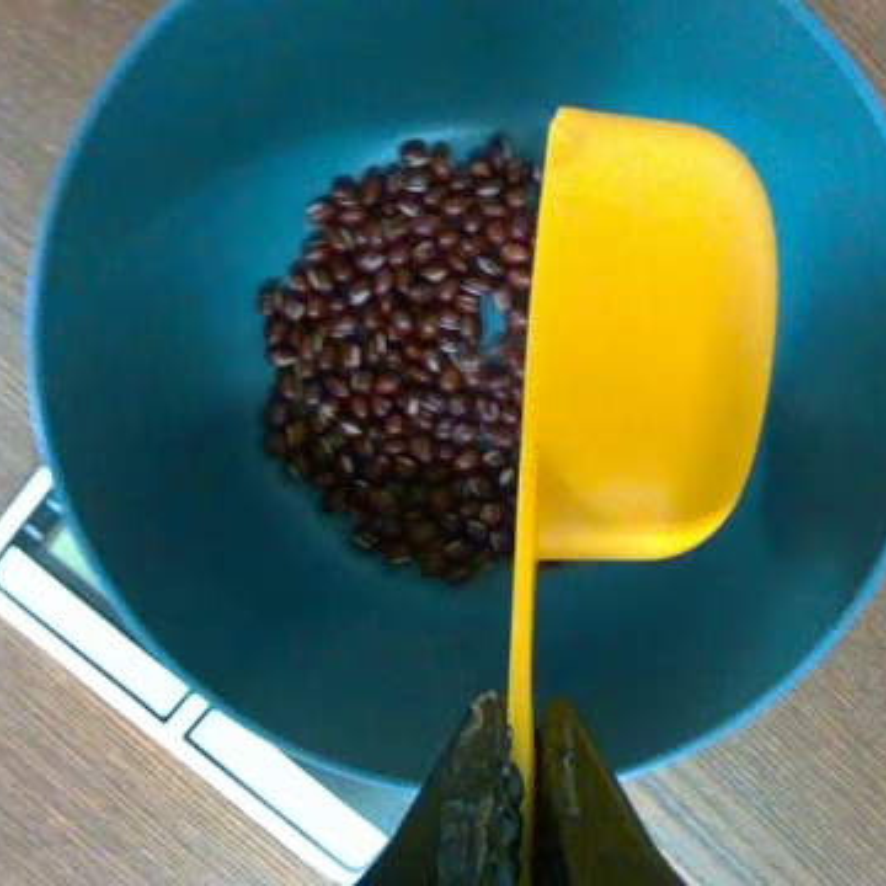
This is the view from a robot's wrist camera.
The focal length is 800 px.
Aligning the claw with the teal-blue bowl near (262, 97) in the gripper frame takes 0.058 meters left and 0.067 meters up.
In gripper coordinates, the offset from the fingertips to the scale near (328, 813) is 0.061 meters left, 0.129 meters down and 0.098 meters forward.
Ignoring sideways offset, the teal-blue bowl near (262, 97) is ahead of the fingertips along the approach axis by 0.112 meters.
